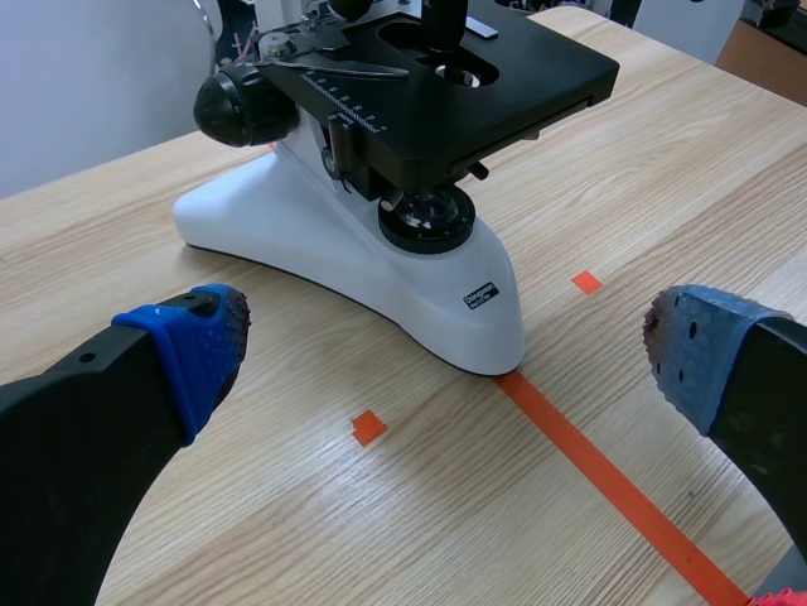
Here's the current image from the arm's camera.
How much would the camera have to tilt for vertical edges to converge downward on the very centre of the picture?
Roughly 39°.
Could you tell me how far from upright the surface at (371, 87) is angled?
Roughly 86°.
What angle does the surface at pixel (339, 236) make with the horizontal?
Roughly 27°.
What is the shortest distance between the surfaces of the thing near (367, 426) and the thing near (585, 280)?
Roughly 20 cm.
